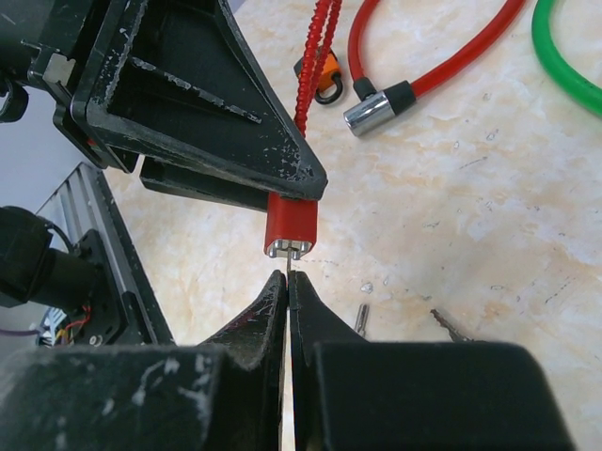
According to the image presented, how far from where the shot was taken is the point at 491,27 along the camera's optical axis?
11.79 inches

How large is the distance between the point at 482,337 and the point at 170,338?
0.908 feet

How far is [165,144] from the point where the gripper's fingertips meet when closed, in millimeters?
69

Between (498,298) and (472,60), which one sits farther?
(472,60)

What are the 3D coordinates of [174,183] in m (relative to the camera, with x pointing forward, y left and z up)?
(0.169, 0.058, 0.021)

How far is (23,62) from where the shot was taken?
0.133m

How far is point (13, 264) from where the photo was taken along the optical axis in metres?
0.353

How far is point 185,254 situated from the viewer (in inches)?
15.63

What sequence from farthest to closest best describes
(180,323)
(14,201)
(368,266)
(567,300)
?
(14,201), (180,323), (368,266), (567,300)

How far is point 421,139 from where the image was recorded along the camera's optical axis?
0.301 metres

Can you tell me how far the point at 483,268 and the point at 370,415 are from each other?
0.762ft

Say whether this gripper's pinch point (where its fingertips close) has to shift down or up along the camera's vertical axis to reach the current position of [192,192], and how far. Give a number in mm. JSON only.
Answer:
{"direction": "up", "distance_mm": 37}

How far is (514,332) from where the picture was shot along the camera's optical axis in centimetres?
21.0

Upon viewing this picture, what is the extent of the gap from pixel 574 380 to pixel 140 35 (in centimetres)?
24.9

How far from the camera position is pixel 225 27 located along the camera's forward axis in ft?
0.446

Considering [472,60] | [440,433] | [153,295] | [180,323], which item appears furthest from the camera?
[153,295]

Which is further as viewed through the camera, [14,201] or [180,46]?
[14,201]

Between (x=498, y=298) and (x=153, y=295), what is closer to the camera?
(x=498, y=298)

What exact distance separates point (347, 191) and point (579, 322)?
0.185 m

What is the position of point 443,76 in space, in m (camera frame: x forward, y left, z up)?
(0.306, -0.119, 0.127)

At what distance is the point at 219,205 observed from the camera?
403 mm

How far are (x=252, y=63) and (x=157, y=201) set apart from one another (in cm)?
37.6

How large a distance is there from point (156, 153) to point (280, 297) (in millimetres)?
65

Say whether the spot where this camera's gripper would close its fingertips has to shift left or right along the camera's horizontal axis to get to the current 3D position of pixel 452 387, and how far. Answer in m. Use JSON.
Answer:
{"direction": "right", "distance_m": 0.017}

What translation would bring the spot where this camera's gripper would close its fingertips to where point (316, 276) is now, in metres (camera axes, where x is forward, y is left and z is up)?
(0.148, -0.016, -0.019)

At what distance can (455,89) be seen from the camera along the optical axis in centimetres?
30.5

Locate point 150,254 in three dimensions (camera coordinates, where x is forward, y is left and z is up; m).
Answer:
(0.433, 0.178, -0.030)
